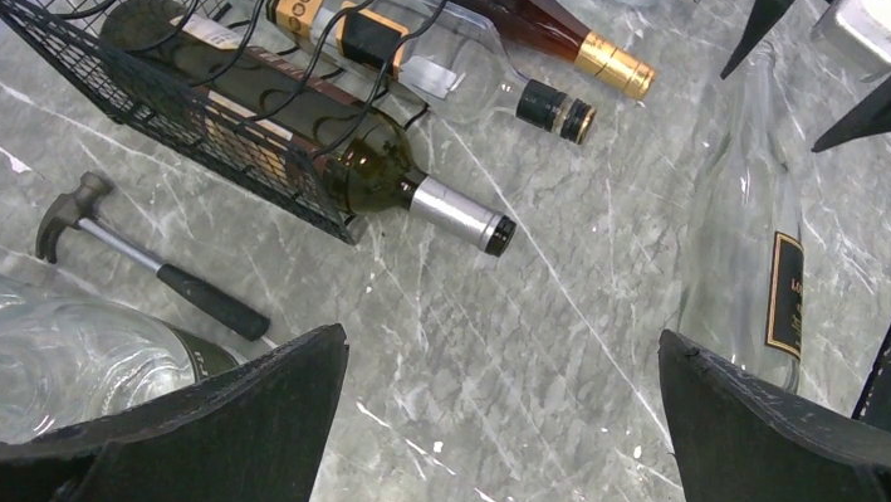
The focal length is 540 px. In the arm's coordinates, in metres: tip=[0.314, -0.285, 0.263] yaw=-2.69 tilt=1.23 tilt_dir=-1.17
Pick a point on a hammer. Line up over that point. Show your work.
Hammer: pixel (142, 256)
Spot straight below the gripper: (465, 418)
Offset right in the picture ≈ -0.225 m
Offset up in the picture ≈ 0.099 m
Picture right, in the arm's axes = (cos(yaw), sin(yaw)) = (cos(-2.69), sin(-2.69)) = (-0.900, -0.436)
Picture up, in the arm's axes = (-sin(yaw), cos(yaw)) = (0.436, -0.900)
Move = offset right · picture right + offset up · picture up = -0.225 · (-0.900, -0.436) + 0.099 · (0.436, -0.900) = (0.246, 0.009) m
Target = tip + move = (0.314, -0.285) + (0.246, 0.009) = (0.560, -0.276) m
Distance to move = √(0.246² + 0.009²) = 0.246 m
Lined up to begin with (within 0.02 m)? 0.246 ≥ 0.02, so no
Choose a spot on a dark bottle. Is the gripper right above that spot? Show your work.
Dark bottle: pixel (368, 174)
Spot straight below the gripper: (465, 418)
Offset right in the picture ≈ -0.072 m
Offset up in the picture ≈ 0.145 m
Picture right, in the arm's axes = (cos(yaw), sin(yaw)) = (cos(-2.69), sin(-2.69)) = (-0.900, -0.436)
Picture up, in the arm's axes = (-sin(yaw), cos(yaw)) = (0.436, -0.900)
Move = offset right · picture right + offset up · picture up = -0.072 · (-0.900, -0.436) + 0.145 · (0.436, -0.900) = (0.128, -0.099) m
Target = tip + move = (0.314, -0.285) + (0.128, -0.099) = (0.442, -0.384) m
Distance to move = √(0.128² + (-0.099)²) = 0.162 m
Lined up (within 0.02 m)? 0.162 ≥ 0.02, so no
